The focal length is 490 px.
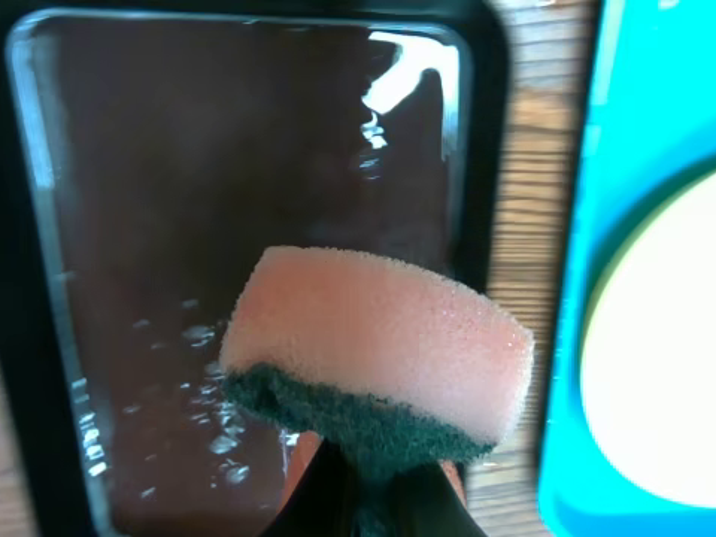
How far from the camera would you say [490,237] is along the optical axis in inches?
7.89

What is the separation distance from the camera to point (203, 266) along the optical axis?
215mm

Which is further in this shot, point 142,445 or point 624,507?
point 624,507

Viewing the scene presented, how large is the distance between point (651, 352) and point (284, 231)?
0.615ft

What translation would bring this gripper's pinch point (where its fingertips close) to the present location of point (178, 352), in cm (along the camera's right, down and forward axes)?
(-8.5, 0.5, 13.2)

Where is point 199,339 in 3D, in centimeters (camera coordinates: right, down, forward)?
(-7.3, 3.3, 22.5)

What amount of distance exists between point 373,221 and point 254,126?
63 mm

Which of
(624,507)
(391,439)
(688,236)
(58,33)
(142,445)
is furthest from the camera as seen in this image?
(624,507)

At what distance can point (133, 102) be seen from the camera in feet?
0.631

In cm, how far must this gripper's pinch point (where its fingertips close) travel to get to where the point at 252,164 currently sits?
13.9

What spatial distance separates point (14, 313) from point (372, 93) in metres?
0.167

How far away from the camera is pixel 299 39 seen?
187 mm

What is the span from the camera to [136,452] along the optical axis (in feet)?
0.797

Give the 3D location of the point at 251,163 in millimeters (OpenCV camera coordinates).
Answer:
(-44, -43, 202)

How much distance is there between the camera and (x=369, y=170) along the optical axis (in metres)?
0.204

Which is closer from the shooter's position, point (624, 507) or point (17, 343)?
point (17, 343)

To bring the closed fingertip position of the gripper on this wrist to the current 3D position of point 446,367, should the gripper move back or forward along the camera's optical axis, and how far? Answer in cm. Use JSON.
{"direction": "back", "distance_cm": 1.7}

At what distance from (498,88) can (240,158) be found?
105mm

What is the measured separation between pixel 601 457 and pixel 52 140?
0.303 meters

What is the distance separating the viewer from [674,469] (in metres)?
0.254

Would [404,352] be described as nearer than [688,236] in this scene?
Yes

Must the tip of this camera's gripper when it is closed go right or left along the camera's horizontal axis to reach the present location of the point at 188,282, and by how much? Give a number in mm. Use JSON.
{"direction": "left", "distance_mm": 77}

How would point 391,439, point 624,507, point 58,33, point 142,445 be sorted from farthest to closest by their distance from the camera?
1. point 624,507
2. point 142,445
3. point 58,33
4. point 391,439

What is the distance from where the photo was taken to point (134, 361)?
0.228 meters

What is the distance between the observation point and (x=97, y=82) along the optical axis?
18.9cm

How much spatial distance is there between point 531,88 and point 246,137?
11.9cm

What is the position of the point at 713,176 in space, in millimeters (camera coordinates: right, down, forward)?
(154, -40, 203)
